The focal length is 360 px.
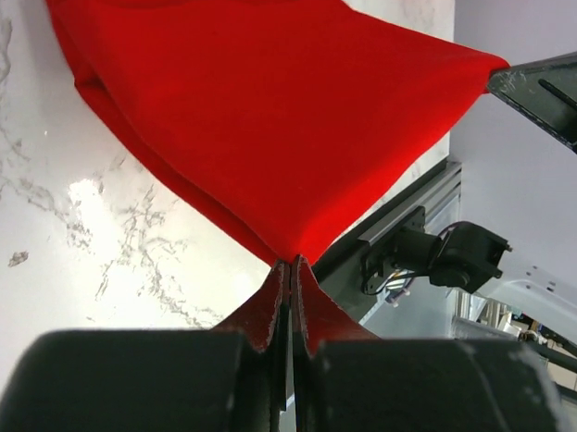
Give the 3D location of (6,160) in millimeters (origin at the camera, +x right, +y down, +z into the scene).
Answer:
(-153, -30, 198)

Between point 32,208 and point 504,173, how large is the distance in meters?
0.778

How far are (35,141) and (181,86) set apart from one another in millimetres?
89

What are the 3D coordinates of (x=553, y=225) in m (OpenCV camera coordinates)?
(0.523, 0.018, 0.700)

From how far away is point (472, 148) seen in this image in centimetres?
73.4

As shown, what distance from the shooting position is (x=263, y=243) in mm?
153

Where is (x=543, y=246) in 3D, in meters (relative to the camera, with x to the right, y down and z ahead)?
(0.523, 0.063, 0.728)

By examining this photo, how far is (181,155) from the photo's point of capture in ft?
0.574

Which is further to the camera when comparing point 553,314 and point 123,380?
point 553,314

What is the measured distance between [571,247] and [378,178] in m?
0.731

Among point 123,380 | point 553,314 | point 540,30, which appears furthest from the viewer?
point 540,30

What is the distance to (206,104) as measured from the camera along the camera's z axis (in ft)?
0.649

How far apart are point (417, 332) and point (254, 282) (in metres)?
0.530

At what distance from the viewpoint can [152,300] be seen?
28.0 centimetres

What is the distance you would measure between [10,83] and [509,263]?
1.764ft

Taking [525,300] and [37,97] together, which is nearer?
[37,97]

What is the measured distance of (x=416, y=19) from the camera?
510 millimetres

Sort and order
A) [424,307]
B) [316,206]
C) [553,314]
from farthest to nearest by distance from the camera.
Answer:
[424,307], [553,314], [316,206]

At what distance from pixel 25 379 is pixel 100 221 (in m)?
0.233

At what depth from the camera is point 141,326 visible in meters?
0.278

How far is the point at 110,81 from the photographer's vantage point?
0.631ft

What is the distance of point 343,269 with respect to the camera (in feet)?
1.571

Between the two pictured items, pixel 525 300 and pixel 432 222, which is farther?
pixel 432 222
